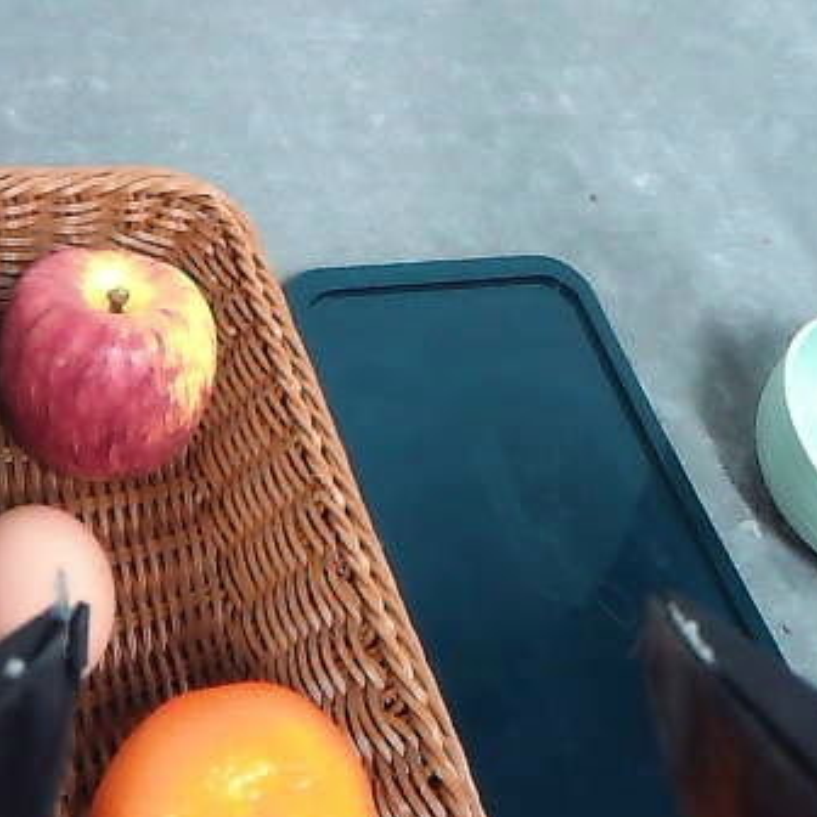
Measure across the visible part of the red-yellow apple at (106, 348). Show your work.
Physical size ≈ 7.4 cm
Opposite edges: (106, 251), (106, 477)
Size in the image = 477 − 251 = 226 px
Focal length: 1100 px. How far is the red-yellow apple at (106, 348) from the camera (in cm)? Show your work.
Distance from the camera = focal length × physical size ÷ size in the image = 1100 × 7.4 ÷ 226 = 36.0 cm
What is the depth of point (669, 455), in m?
0.500
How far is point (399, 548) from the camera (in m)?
0.426
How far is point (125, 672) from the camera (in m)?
0.358
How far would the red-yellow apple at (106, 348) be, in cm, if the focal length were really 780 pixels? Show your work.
Distance from the camera = focal length × physical size ÷ size in the image = 780 × 7.4 ÷ 226 = 25.5 cm
